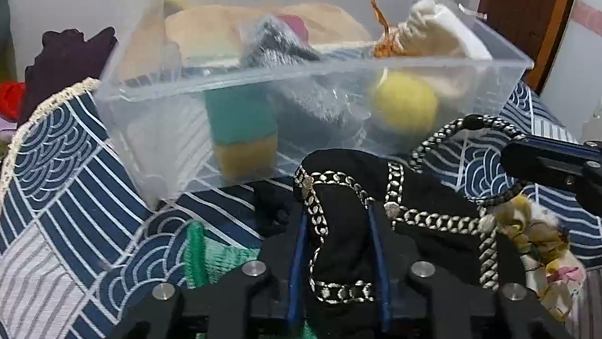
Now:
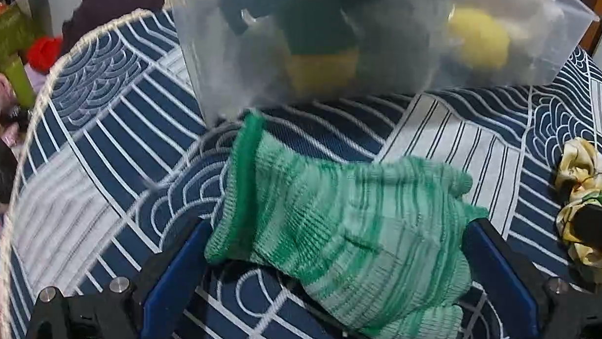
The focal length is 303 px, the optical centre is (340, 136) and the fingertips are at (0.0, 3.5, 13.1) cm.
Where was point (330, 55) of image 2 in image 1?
[250, 144]
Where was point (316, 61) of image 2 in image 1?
[238, 150]
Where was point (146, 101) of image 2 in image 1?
[97, 183]
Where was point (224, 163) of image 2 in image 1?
[166, 248]
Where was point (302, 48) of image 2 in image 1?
[223, 140]
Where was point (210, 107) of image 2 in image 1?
[150, 195]
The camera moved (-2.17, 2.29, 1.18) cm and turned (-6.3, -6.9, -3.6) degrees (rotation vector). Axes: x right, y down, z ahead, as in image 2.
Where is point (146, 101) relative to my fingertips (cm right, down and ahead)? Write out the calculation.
Same point in image 1: (97, 183)
Lens distortion: too large to triangulate
Depth by eye: about 14.5 cm
Right of the camera: about -11.0 cm
Down from the camera: about -2.0 cm
Offset = (right, down, depth) - fingertips = (-11.0, -2.0, 14.5) - (0.0, 3.5, 13.1) = (-11.0, -5.5, 1.4) cm
Is that point where the fingertips would close? no
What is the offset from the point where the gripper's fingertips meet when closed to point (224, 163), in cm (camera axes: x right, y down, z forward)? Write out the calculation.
Same point in image 1: (166, 248)
Lens distortion: too large to triangulate
Depth by eye: about 12.6 cm
Right of the camera: about -5.1 cm
Down from the camera: about 1.2 cm
Offset = (right, down, depth) - fingertips = (-5.1, 1.2, 12.6) - (0.0, 3.5, 13.1) = (-5.1, -2.3, -0.5) cm
Is that point where the fingertips would close? no
